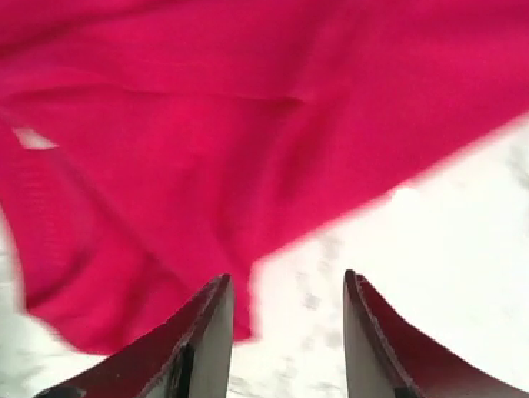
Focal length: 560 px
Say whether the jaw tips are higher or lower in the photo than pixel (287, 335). Higher.
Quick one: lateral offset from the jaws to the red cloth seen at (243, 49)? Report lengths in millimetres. 20 mm to the left.
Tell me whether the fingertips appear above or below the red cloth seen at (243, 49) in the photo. Below.
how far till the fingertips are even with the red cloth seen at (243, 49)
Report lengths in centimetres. 14 cm.
